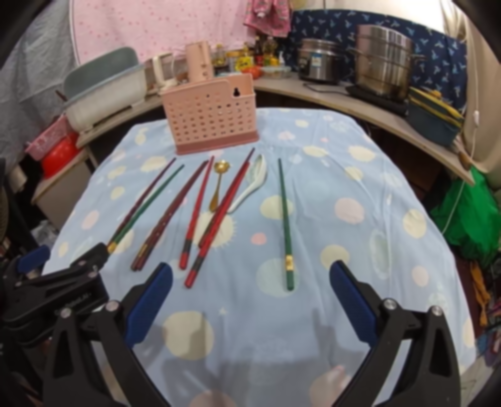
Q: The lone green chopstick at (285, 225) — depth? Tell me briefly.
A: Somewhere near 243 mm.
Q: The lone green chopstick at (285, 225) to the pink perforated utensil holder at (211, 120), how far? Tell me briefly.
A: Close to 257 mm.
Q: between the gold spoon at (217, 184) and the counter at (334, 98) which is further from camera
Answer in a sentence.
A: The counter is farther.
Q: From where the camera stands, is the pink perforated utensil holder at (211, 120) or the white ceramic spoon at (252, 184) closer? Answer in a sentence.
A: I'd say the white ceramic spoon.
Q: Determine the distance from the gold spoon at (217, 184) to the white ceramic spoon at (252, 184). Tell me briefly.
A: 58 mm or so.
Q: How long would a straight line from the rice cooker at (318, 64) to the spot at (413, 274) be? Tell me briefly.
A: About 1001 mm.
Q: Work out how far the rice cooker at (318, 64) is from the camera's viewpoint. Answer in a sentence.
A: It's about 730 mm away.
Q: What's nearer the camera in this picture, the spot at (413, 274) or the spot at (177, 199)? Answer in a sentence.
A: It looks like the spot at (413, 274) is nearer.
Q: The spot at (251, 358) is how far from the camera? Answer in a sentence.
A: I'd estimate 138 mm.
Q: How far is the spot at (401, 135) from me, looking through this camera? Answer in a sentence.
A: It's roughly 424 mm from the lens.
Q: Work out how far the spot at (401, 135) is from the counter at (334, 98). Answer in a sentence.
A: I get 304 mm.
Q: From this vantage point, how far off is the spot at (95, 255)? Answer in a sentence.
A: It's 116 mm away.
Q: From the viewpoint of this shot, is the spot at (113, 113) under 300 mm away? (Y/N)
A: N
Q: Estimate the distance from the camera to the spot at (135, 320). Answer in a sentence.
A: The depth is 61 mm.
